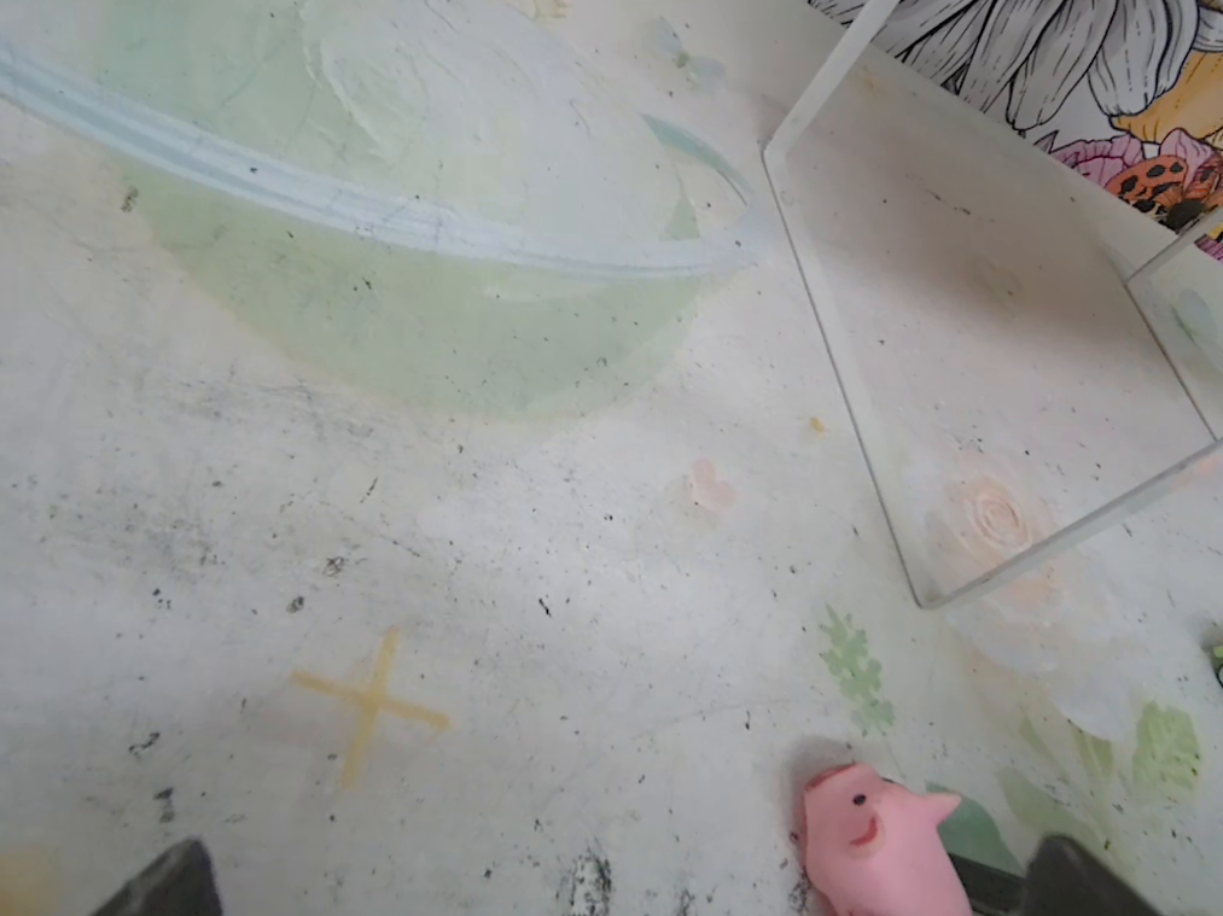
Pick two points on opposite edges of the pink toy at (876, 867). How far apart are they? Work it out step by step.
Real span ≈ 3.2 cm
Edges: (809, 875), (949, 859)
Apparent span = √((949 - 809)² + (875 - 859)²) = 141 px
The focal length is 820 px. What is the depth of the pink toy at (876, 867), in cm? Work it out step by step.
Distance from the camera = focal length × real span / apparent span = 820 × 3.2 / 141 = 18.6 cm
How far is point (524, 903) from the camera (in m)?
0.166
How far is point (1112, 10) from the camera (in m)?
0.511
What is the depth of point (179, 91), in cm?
22.7
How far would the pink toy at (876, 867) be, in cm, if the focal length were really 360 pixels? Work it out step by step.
Distance from the camera = focal length × real span / apparent span = 360 × 3.2 / 141 = 8.2 cm
